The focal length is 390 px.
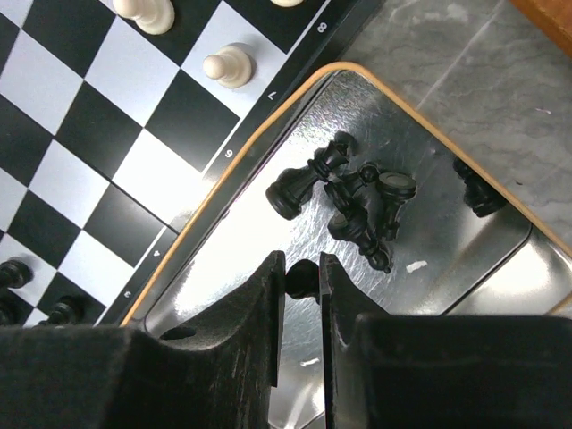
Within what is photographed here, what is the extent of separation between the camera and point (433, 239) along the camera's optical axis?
0.577 feet

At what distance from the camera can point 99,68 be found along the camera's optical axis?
6.66 inches

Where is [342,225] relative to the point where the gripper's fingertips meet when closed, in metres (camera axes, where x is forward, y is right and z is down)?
(0.024, 0.018, -0.013)

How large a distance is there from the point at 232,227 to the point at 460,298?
117 millimetres

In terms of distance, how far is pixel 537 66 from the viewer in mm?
145

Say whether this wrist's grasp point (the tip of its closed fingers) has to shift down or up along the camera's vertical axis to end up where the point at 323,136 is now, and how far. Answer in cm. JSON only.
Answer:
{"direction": "up", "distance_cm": 5.3}

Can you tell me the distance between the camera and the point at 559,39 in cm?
12.2

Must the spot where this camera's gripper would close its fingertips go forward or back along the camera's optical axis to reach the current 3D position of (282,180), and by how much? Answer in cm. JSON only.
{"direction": "forward", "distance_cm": 2.5}

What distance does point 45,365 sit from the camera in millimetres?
34

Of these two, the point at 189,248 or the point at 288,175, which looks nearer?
the point at 288,175

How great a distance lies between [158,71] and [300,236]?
9.5 cm

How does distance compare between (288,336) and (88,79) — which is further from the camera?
(288,336)

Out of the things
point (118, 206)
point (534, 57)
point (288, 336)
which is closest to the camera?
point (534, 57)

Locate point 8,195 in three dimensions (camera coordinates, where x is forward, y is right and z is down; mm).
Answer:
(203, -137, -10)

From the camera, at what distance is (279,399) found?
0.745 feet

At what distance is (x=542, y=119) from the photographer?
0.151 metres

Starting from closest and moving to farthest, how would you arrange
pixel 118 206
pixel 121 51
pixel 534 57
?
pixel 534 57 → pixel 121 51 → pixel 118 206

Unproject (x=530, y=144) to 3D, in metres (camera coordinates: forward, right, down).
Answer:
(0.155, 0.104, -0.030)

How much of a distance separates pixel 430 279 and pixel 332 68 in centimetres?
11.5

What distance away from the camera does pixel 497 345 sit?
0.104 ft

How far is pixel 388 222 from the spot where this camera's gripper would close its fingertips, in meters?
0.046

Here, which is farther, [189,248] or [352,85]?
[189,248]

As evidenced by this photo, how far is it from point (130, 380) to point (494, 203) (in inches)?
6.05

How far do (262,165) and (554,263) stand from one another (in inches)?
5.61

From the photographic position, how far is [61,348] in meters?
0.035

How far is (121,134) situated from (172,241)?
0.053 m

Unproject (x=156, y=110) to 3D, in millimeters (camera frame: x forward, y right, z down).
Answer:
(170, -55, -44)
